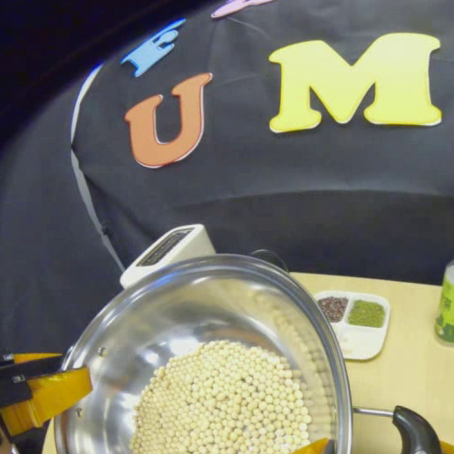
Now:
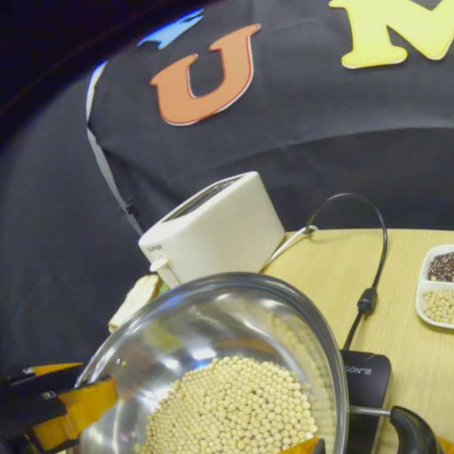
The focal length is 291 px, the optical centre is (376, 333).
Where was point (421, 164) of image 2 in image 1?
[325, 220]
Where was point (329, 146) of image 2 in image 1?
[258, 202]
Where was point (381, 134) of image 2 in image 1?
[296, 195]
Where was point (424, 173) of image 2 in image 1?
[327, 227]
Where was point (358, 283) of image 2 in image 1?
hidden
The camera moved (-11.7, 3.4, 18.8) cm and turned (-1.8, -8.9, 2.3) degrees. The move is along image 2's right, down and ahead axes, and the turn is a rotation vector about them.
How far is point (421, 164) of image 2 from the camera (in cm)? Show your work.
Same point in image 1: (325, 220)
Lens distortion: too large to triangulate
Depth by eye ≈ 45.0 cm
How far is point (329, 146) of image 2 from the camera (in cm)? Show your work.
Same point in image 1: (258, 202)
Lens distortion: too large to triangulate
Depth by eye ≈ 44.6 cm
